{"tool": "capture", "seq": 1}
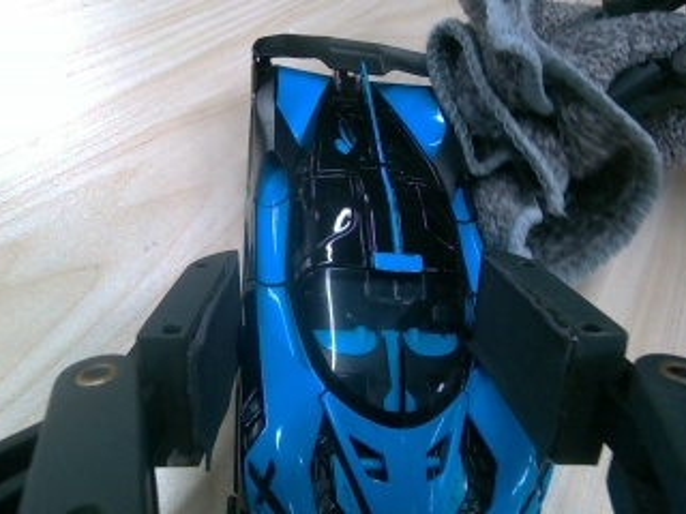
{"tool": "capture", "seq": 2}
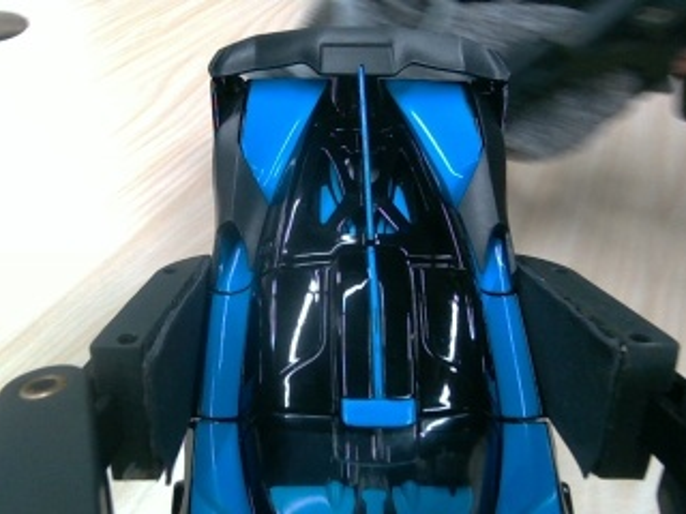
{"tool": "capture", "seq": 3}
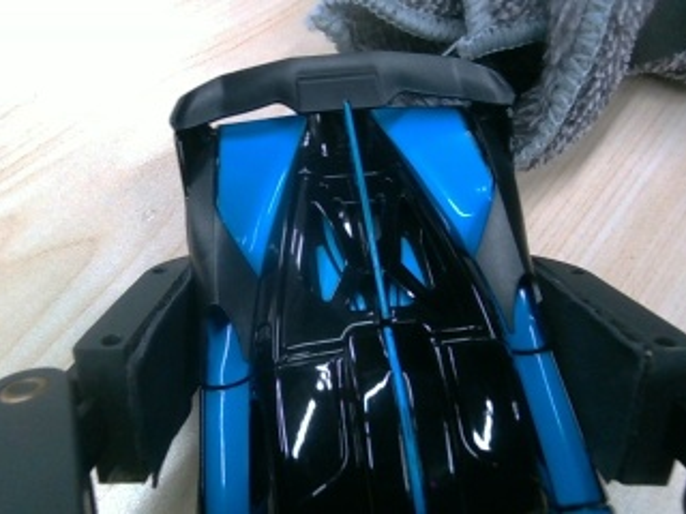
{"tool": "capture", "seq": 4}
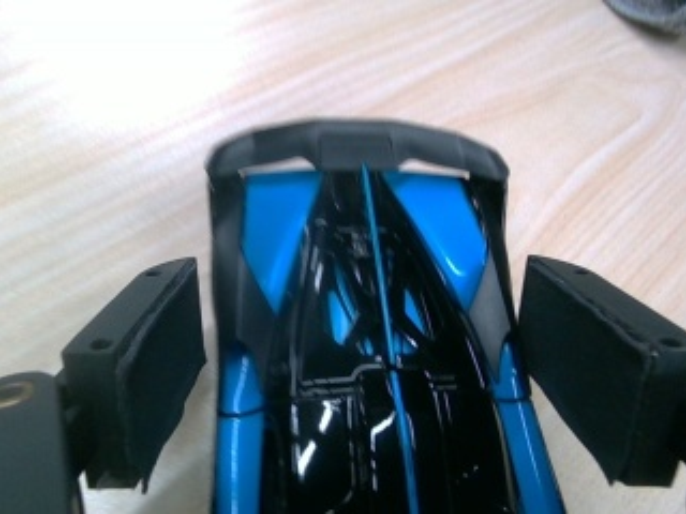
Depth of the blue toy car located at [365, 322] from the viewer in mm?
78mm
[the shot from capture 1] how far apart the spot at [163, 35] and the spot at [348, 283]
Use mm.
151mm
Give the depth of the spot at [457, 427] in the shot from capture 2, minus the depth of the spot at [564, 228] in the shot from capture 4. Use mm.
-67mm
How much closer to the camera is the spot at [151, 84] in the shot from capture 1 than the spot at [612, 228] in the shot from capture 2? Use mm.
83mm
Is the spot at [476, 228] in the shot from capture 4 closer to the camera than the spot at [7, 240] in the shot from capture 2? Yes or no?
yes
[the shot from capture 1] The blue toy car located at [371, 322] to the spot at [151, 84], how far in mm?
131mm
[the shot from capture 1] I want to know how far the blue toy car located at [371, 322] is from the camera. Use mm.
101mm
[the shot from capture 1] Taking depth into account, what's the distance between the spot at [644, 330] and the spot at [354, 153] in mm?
111mm
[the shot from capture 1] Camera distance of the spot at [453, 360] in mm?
89mm
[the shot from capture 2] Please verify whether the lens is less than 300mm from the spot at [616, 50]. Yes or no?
yes
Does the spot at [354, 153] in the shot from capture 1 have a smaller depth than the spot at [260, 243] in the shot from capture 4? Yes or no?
no
